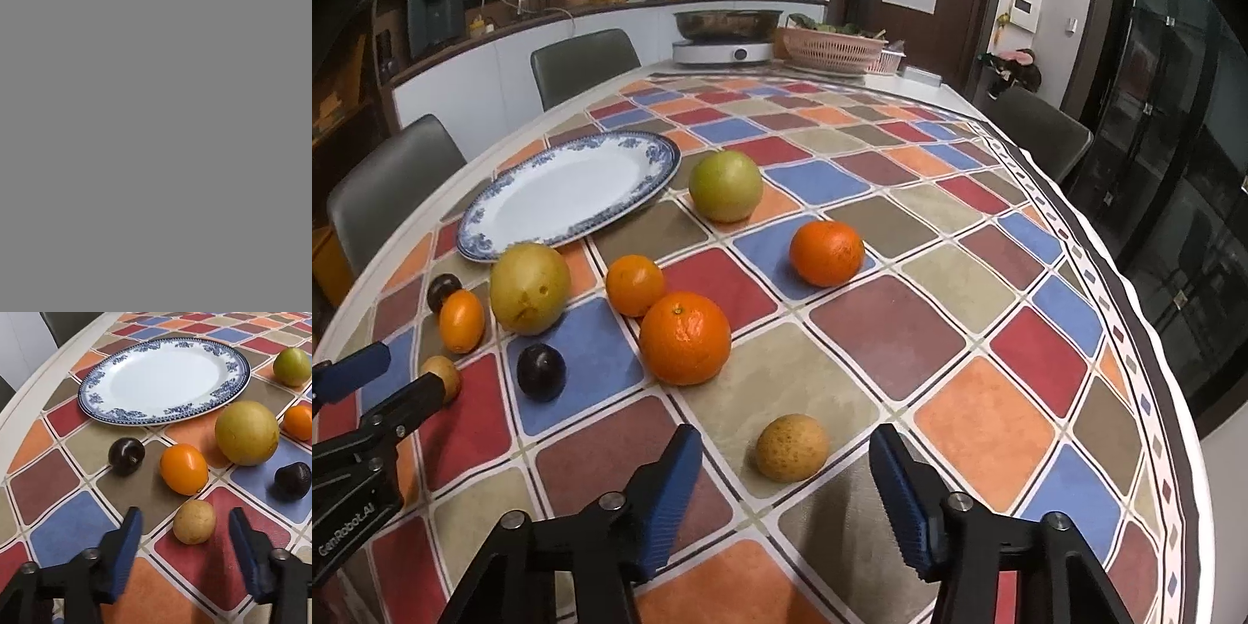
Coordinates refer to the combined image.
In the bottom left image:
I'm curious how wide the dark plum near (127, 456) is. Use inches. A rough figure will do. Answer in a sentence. A grasp on the dark plum near (127, 456) requires a jaw opening of about 1 inch.
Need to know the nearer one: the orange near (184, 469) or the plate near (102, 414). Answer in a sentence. Between the plate near (102, 414) and the orange near (184, 469), the nearer to the camera turns out to be the orange.
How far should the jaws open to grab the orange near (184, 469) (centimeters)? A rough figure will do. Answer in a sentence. The estimated width of the orange near (184, 469) is 3 centimeters.
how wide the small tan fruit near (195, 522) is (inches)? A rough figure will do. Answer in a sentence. The breadth of the small tan fruit near (195, 522) is about 1 inch.
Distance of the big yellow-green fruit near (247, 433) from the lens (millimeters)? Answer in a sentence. In this image, the depth of the big yellow-green fruit near (247, 433) is roughly 143 millimeters.
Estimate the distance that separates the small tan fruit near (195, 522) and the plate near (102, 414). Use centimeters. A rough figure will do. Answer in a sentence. The vector from the small tan fruit near (195, 522) to the plate near (102, 414) has a length of 15 centimeters.
